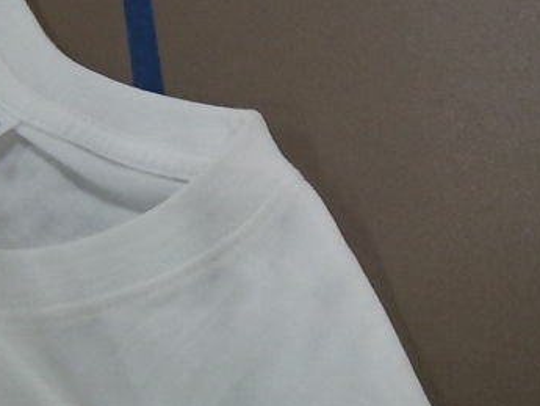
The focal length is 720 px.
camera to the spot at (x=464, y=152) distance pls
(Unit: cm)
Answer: roughly 21.6 cm
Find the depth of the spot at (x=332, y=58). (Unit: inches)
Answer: roughly 9.4 in
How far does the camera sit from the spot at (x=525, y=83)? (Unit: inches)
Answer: roughly 8.6 in
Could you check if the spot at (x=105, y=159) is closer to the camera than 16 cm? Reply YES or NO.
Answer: NO
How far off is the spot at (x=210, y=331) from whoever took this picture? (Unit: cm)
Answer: roughly 21.2 cm
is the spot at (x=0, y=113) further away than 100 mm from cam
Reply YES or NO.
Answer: YES
